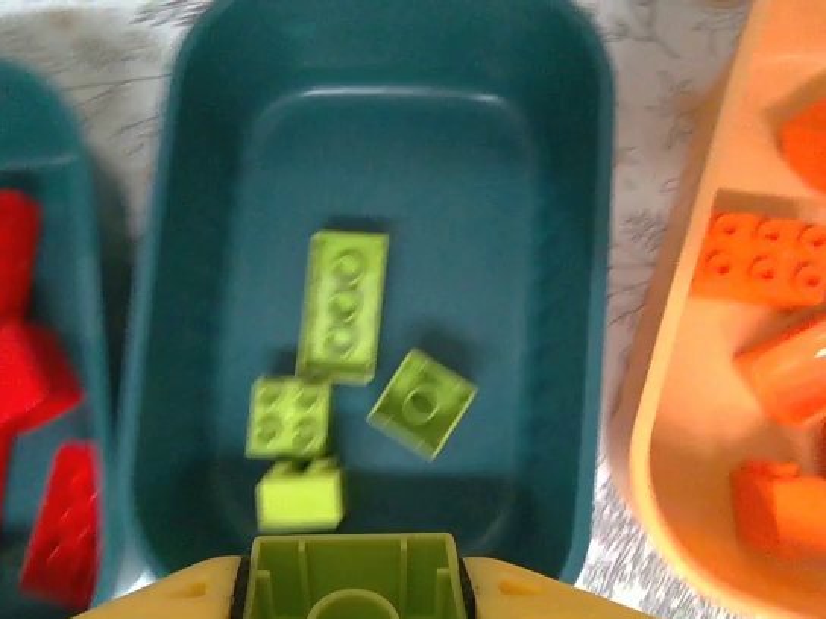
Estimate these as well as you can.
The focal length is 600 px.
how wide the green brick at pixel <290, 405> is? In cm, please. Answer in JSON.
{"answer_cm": 3.3}
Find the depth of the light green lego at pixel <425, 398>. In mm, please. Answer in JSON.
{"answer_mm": 243}
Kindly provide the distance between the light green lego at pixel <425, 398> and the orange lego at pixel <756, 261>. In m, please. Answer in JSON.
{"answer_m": 0.141}
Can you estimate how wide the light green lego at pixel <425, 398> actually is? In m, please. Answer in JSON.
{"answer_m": 0.032}
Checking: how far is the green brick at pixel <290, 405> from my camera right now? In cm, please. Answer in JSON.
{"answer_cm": 24.9}
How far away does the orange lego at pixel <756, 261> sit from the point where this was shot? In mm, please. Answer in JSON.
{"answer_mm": 232}
